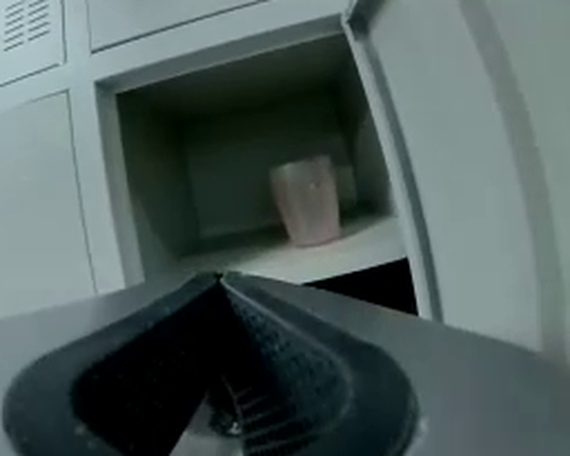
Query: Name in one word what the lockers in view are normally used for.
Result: Storage
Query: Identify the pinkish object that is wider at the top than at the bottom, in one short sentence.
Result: It is a cup.
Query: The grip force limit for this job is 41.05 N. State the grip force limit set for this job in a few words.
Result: 41.05 N
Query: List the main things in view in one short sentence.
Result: A pink cup, a set of pale lockers with one open, and a dark gripper are in view.
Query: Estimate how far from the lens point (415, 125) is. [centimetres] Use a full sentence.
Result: From the look of it, point (415, 125) is 23.8 cm from the camera.
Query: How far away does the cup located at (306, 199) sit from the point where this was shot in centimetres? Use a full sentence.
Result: The camera is separated from the cup located at (306, 199) by 39.1 cm.
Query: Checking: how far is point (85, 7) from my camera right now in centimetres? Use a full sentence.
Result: The camera sees point (85, 7) at a depth of 24.6 cm.
